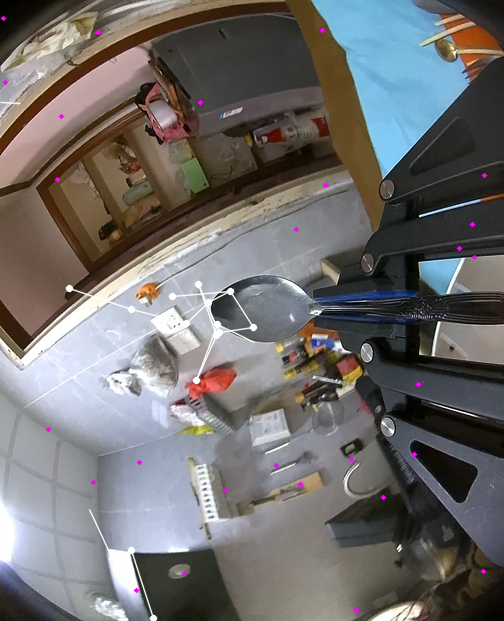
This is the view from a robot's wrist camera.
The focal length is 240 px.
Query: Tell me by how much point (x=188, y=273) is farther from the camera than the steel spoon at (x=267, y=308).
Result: approx. 49.9 centimeters
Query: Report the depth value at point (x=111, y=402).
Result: approx. 81.9 centimeters
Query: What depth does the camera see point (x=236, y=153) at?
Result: approx. 148.3 centimeters
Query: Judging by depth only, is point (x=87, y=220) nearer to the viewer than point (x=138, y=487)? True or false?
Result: false
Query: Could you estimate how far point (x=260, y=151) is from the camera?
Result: approx. 151.0 centimeters
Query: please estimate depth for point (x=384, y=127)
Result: approx. 18.6 centimeters
